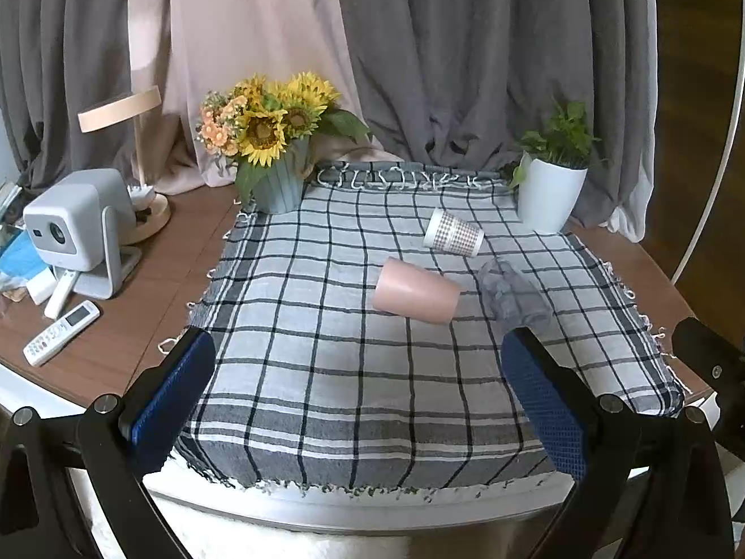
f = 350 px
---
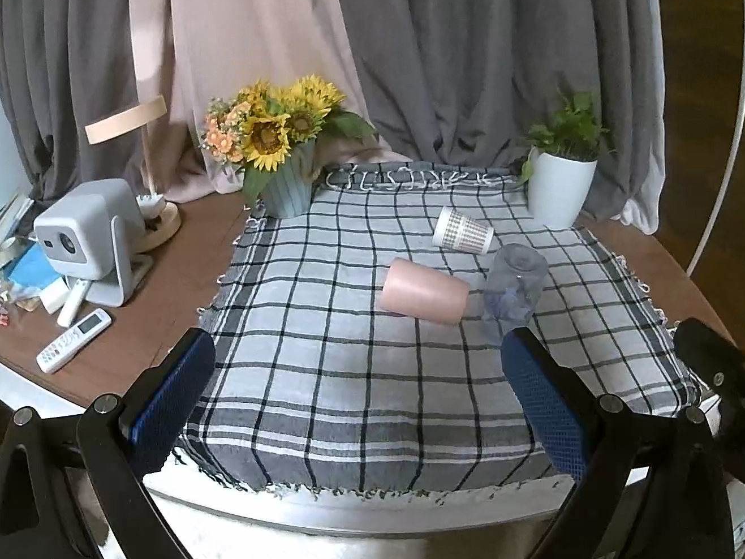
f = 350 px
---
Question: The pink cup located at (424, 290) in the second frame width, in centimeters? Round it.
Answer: 7

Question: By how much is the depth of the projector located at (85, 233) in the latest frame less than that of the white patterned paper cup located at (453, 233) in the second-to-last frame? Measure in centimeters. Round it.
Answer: 16

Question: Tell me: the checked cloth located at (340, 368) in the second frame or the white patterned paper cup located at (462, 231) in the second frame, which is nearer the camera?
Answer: checked cloth

